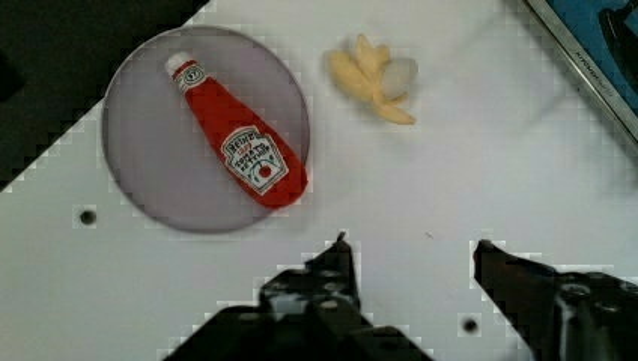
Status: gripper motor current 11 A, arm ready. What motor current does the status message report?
11 A

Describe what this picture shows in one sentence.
A red ketchup bottle lies on a round greyish plate on a white table, with a yellow and pale grey object nearby and dark gripper fingers at the bottom edge.

Hey, which is nearer the camera, the spot at pixel <509, 71> or the small red plastic ketchup bottle at <236, 148>?
the small red plastic ketchup bottle at <236, 148>

Measure how far the small red plastic ketchup bottle at <236, 148> and the round greyish-lilac plate at <143, 181> are from each other. [inches]
5.0 inches

Measure the spot at pixel <116, 336> to the spot at pixel <390, 87>, straight line. [inches]
17.6 inches

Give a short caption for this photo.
Toy ketchup bottle on a plate

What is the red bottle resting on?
The red bottle is resting on a round greyish-lilac plate.

